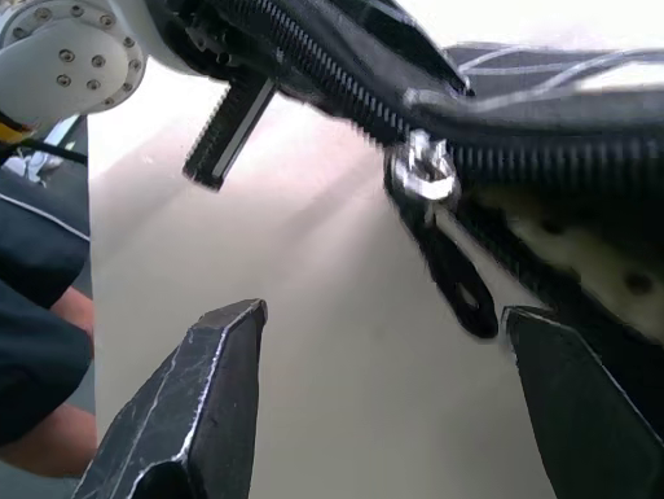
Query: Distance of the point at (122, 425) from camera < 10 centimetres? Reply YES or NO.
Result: YES.
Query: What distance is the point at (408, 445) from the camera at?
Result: Roughly 13.9 centimetres from the viewpoint.
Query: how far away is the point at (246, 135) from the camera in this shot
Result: It's 16.9 centimetres away.
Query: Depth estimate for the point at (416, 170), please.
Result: About 7.4 centimetres.
